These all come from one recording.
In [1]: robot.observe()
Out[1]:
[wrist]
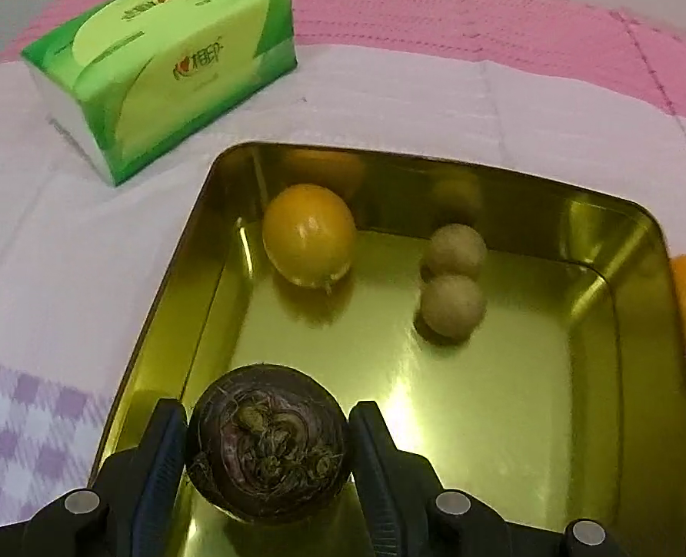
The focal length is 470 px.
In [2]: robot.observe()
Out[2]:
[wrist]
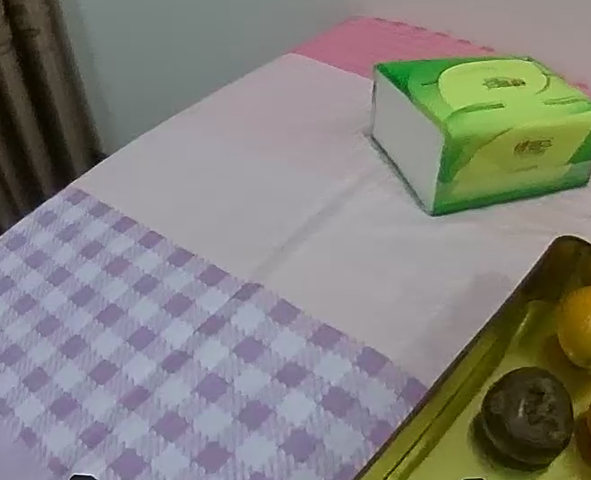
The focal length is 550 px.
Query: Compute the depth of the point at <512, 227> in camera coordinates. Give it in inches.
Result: Around 12.7 in.
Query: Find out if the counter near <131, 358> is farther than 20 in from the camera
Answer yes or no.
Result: No
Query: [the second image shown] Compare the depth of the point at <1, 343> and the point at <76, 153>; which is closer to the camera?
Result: The point at <1, 343> is closest.
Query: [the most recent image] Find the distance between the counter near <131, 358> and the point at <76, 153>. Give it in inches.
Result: Roughly 38.0 in.
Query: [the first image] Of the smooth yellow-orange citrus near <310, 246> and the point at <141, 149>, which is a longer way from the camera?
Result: The point at <141, 149> is the farther one.
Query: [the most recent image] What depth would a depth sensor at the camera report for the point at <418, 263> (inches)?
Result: About 11.8 in.
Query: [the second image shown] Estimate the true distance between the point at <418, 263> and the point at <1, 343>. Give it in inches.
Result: I'd say 9.2 in.
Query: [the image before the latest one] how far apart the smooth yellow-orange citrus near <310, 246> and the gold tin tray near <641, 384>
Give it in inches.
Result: approx 5.4 in
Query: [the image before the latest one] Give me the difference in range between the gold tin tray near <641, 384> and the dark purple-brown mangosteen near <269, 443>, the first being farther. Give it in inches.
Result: I'd say 2.1 in.
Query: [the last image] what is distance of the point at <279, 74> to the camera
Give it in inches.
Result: 18.7 in.
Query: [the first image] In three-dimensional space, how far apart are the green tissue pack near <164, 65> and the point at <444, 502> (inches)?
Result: Best guess: 8.4 in.
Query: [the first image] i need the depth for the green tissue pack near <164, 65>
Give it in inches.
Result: Close to 7.8 in.
